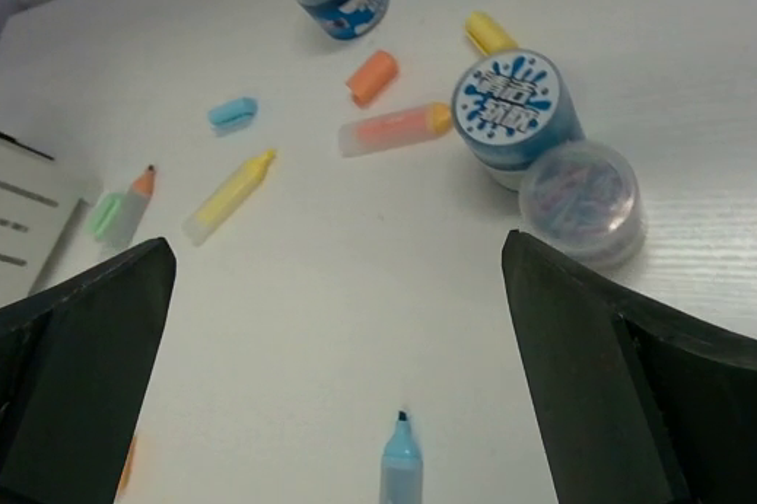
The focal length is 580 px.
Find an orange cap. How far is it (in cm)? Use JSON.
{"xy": [381, 67], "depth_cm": 44.1}
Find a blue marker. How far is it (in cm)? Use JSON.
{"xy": [401, 466], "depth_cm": 32.8}
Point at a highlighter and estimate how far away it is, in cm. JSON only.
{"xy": [245, 179], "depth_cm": 47.6}
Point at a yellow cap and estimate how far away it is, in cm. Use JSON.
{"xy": [482, 29], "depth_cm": 40.5}
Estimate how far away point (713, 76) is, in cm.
33.3
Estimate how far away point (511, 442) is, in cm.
31.4
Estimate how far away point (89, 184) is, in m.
0.57
